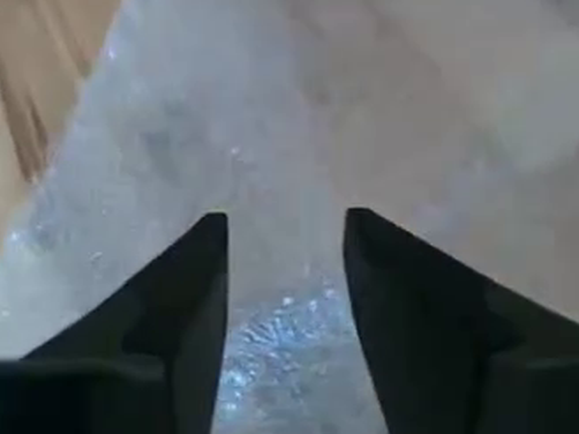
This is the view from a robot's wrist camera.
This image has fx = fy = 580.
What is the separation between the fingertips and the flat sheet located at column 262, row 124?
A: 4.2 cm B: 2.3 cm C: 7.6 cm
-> C
